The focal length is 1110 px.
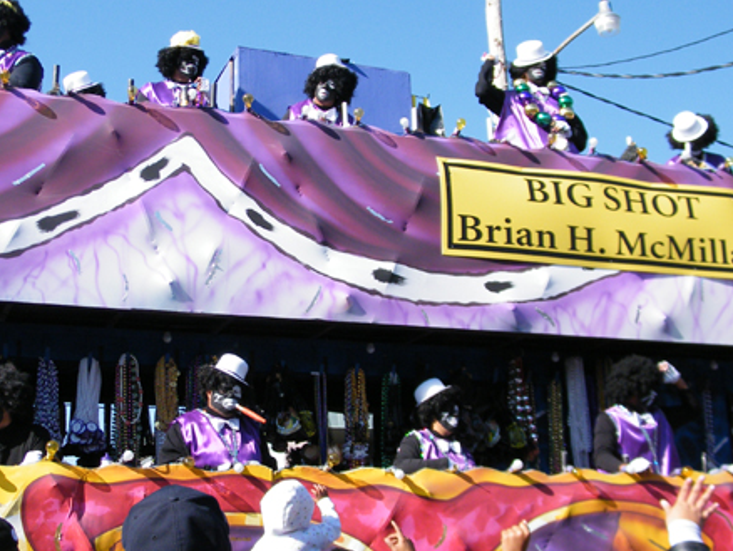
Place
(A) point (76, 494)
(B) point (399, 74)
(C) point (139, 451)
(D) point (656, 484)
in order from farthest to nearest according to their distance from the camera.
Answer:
(B) point (399, 74)
(C) point (139, 451)
(D) point (656, 484)
(A) point (76, 494)

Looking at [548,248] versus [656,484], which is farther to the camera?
[548,248]

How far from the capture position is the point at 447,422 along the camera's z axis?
7313 millimetres

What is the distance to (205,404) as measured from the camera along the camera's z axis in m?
8.03

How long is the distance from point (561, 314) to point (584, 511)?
2714mm

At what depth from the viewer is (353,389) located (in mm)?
9106

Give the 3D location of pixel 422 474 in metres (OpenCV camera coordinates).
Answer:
(0.31, 1.10, 6.22)

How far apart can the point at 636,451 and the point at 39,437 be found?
4146 millimetres

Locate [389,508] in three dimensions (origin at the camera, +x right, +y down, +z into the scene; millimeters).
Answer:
(118, 1247, 6022)

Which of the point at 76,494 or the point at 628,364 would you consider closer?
the point at 76,494

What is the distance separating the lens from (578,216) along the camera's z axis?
30.7 feet

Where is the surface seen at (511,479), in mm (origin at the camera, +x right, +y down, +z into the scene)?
(819, 1164, 6468)

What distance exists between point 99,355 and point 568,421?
13.1 feet

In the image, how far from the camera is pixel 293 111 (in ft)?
31.8

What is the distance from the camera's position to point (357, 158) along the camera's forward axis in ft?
28.6

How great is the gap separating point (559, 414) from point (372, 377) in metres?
1.64

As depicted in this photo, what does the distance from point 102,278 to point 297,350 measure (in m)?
1.98

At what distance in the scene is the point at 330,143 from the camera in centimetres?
865

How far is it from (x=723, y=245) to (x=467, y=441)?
341cm

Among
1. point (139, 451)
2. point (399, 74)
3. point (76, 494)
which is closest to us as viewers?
point (76, 494)

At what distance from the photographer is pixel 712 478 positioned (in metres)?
6.87

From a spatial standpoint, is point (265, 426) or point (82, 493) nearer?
point (82, 493)

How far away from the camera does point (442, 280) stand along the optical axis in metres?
8.68
